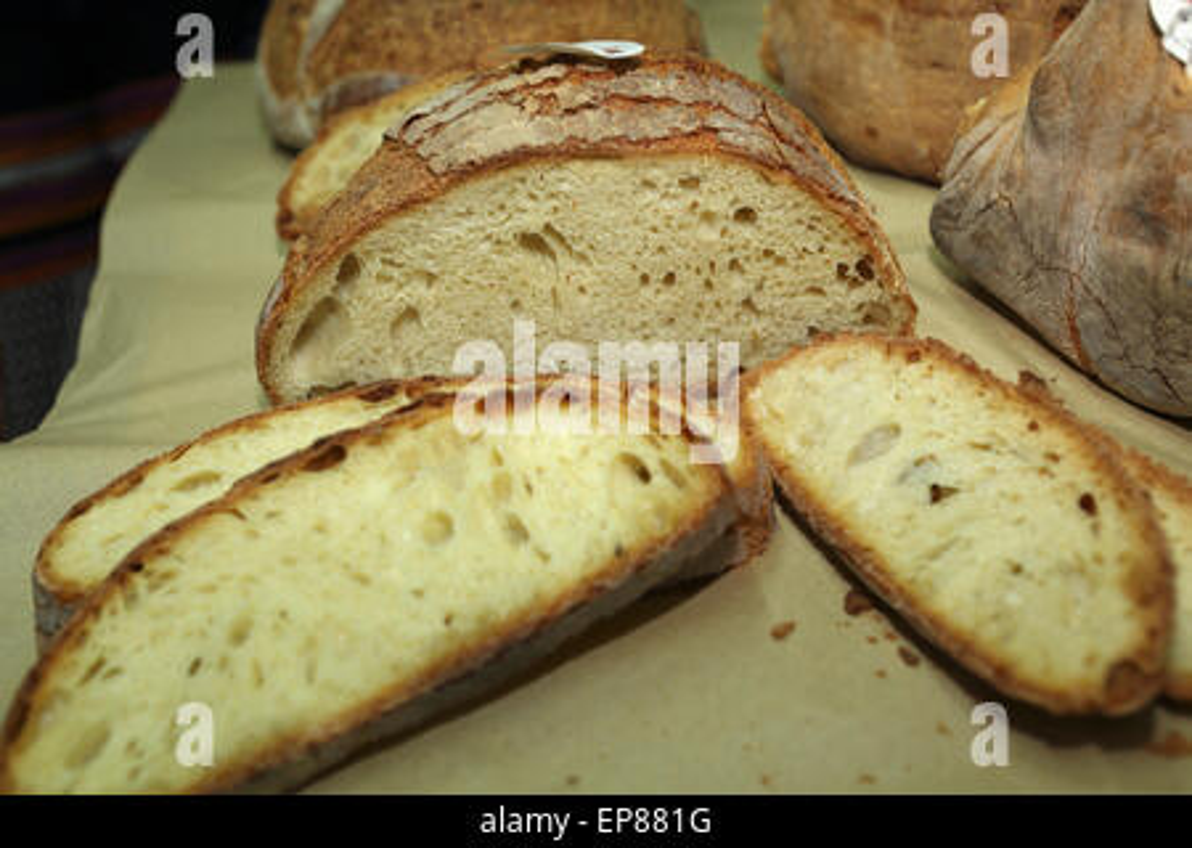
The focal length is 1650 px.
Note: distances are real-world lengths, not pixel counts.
dist the point at column 438, row 120 to the point at column 594, row 147	68 millimetres
distance the point at column 528, row 536 to the round loaf of bread at pixel column 581, row 231	152 millimetres
distance to the point at column 594, row 147 minus distance to the point at column 528, row 536	85 millimetres
the round loaf of bread at pixel column 581, row 231 depth from viewpoint	636 millimetres
